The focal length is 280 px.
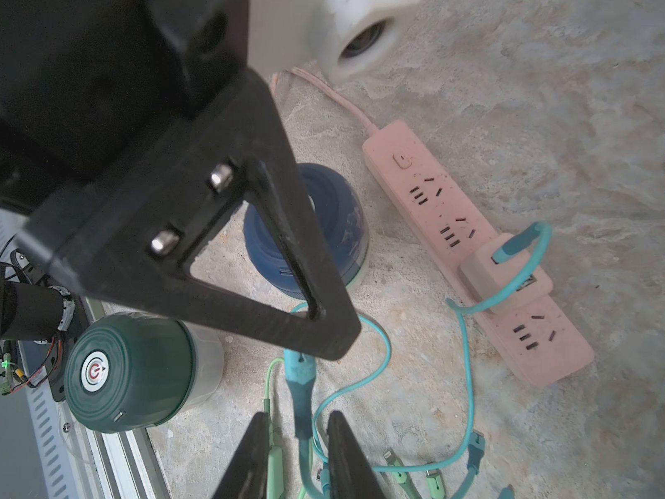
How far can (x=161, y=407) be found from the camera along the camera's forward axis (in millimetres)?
193

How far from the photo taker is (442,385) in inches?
9.51

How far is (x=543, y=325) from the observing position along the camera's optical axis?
21.8 cm

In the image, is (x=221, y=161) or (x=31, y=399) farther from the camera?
(x=31, y=399)

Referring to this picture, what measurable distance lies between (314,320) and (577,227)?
269 mm

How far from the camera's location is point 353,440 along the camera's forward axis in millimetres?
78

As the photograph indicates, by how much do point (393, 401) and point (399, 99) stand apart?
28.5 cm

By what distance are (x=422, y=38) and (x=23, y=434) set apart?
0.657 m

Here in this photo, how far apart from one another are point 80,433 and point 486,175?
0.507 m

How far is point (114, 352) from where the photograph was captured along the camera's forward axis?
0.586 ft

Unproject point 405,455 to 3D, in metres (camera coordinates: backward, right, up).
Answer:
(-0.231, 0.059, -0.158)

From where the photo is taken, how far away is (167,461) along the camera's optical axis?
260mm

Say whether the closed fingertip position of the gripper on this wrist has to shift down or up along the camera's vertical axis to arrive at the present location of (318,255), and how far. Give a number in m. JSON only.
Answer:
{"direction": "up", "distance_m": 0.054}

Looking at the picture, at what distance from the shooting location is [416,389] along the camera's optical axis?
9.59 inches

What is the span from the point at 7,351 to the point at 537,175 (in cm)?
63.7

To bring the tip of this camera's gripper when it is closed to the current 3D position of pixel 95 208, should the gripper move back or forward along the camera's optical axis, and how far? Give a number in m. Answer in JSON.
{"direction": "back", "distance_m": 0.038}

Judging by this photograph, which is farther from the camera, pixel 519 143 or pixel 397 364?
pixel 519 143

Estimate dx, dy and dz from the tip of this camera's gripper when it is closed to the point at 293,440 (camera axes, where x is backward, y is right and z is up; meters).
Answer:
(-0.155, -0.024, -0.109)

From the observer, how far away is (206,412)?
0.267m

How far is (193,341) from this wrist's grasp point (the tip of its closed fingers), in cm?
17.7

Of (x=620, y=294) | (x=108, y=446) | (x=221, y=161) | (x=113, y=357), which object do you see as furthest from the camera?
(x=108, y=446)

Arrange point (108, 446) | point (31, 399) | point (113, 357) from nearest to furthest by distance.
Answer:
point (113, 357) → point (108, 446) → point (31, 399)

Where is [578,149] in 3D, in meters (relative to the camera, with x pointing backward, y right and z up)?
(-0.277, 0.209, 0.079)

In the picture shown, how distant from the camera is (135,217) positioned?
2.23 inches

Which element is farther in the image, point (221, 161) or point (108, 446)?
point (108, 446)

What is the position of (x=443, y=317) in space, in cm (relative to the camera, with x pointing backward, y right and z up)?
(-25.6, 9.4, -5.6)

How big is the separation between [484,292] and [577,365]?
0.253 ft
